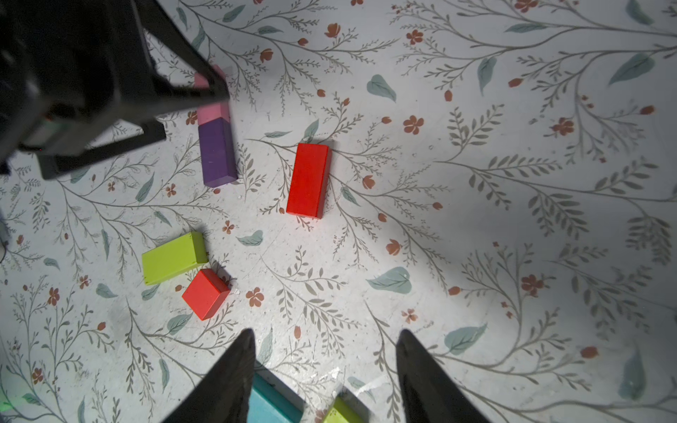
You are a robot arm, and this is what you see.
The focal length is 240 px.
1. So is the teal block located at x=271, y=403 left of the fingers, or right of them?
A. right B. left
B.
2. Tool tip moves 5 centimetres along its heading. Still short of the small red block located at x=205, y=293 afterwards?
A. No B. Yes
B.
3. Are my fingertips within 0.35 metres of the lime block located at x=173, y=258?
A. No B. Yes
B.
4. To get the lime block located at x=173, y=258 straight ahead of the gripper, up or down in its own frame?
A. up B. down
B.
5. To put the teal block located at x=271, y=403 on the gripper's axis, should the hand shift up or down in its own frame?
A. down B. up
A.
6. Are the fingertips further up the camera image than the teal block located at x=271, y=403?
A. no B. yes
B.
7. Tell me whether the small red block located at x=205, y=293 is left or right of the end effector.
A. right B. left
B.
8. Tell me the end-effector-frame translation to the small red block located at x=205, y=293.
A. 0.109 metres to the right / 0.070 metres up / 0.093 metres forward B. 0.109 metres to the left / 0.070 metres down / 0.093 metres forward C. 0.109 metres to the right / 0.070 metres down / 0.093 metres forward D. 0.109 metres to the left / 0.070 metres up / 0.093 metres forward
B.
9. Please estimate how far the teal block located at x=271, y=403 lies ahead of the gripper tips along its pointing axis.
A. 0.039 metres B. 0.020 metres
A.
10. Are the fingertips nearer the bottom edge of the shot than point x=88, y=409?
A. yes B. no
B.
